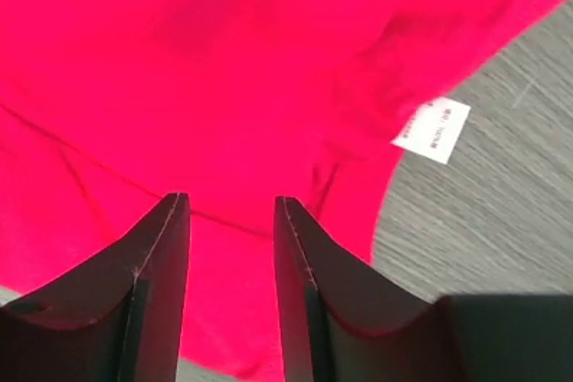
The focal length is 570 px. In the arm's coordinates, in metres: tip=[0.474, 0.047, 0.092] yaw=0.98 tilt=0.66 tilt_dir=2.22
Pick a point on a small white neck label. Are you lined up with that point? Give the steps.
Small white neck label: pixel (431, 133)
Spot straight below the gripper: (187, 140)
Gap right in the image ≈ 0.100 m
Gap up in the image ≈ 0.001 m
Image right, in the arm's axes = (cos(yaw), sin(yaw)) = (cos(0.98), sin(0.98)) = (0.557, 0.830)
Image up, in the arm's axes = (-sin(yaw), cos(yaw)) = (-0.830, 0.557)
Move = gap right × image right + gap up × image up = 0.100 × (0.557, 0.830) + 0.001 × (-0.830, 0.557) = (0.055, 0.084) m
Goal = tip + move = (0.474, 0.047) + (0.055, 0.084) = (0.529, 0.131) m
Distance to move = √(0.055² + 0.084²) = 0.100 m
Lined up (within 0.02 m)? 0.100 ≥ 0.02, so no
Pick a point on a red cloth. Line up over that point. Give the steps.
Red cloth: pixel (66, 9)
Spot straight below the gripper: (187, 140)
Gap right in the image ≈ -0.041 m
Gap up in the image ≈ 0.050 m
Image right, in the arm's axes = (cos(yaw), sin(yaw)) = (cos(0.98), sin(0.98)) = (0.557, 0.830)
Image up, in the arm's axes = (-sin(yaw), cos(yaw)) = (-0.830, 0.557)
Move = gap right × image right + gap up × image up = -0.041 × (0.557, 0.830) + 0.050 × (-0.830, 0.557) = (-0.064, -0.006) m
Goal = tip + move = (0.474, 0.047) + (-0.064, -0.006) = (0.410, 0.041) m
Distance to move = √((-0.064)² + (-0.006)²) = 0.064 m
Lined up before moving (within 0.02 m)? 0.064 ≥ 0.02, so no
